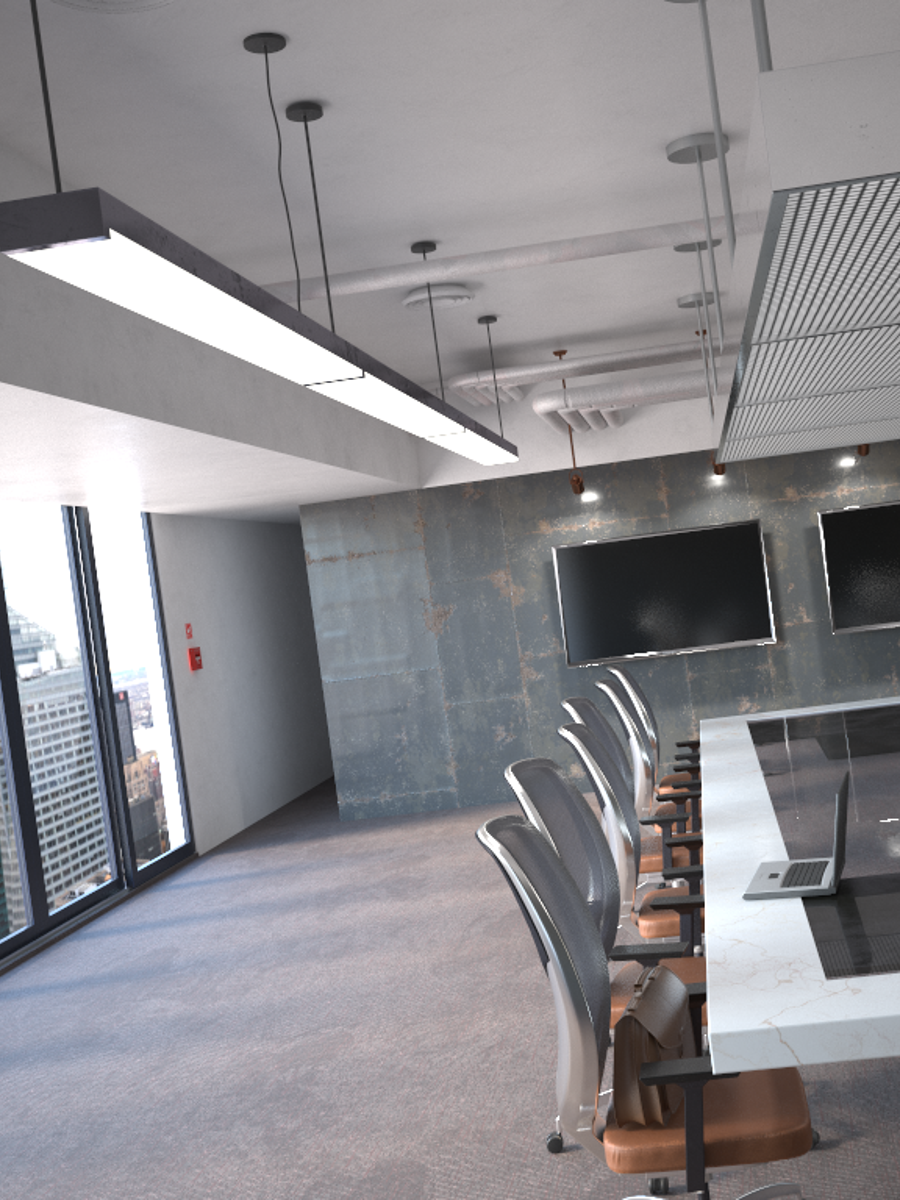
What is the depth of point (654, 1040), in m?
3.204
